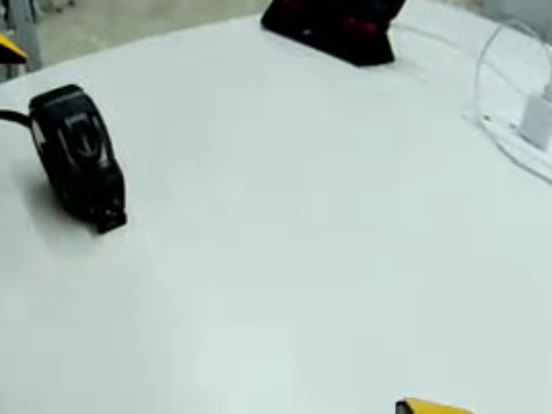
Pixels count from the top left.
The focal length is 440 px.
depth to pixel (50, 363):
197 millimetres.
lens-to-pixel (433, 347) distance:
225 millimetres.
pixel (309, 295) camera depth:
250 millimetres.
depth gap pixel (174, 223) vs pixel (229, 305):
49 millimetres.
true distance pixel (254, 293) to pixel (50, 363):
120 millimetres.
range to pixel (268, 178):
330 millimetres.
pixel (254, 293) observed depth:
247 millimetres.
